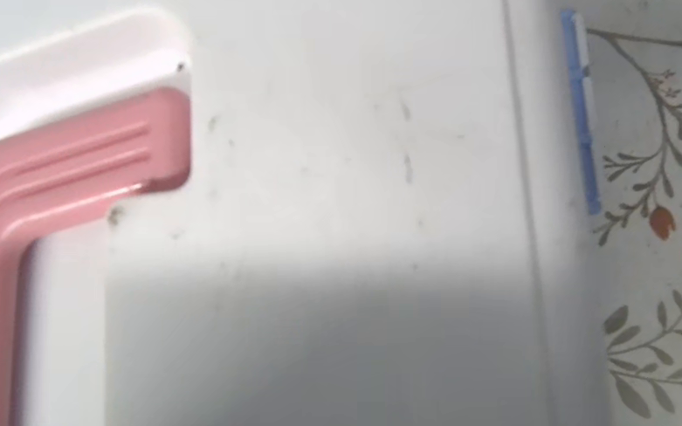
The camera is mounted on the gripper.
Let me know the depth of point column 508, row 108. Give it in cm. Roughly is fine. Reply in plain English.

About 9 centimeters from the camera.

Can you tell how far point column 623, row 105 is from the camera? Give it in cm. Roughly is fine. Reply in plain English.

About 21 centimeters.

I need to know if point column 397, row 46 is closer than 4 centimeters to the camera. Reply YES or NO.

NO

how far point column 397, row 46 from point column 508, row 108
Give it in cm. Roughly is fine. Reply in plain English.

Just about 2 centimeters.

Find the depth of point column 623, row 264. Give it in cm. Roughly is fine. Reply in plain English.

Roughly 20 centimeters from the viewpoint.

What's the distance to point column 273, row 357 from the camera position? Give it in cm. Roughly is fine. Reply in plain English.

9 centimeters or so.

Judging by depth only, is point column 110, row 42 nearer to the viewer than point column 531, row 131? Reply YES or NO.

NO

